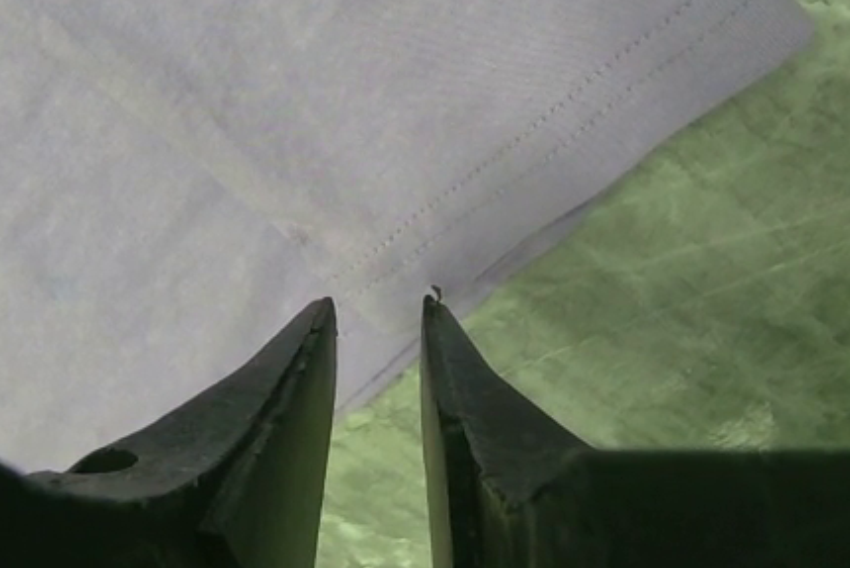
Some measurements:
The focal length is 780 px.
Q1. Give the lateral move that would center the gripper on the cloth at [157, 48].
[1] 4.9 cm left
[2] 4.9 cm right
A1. 1

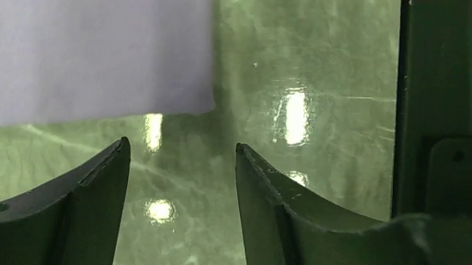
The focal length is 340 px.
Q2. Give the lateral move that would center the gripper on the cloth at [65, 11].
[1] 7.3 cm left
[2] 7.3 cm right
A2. 1

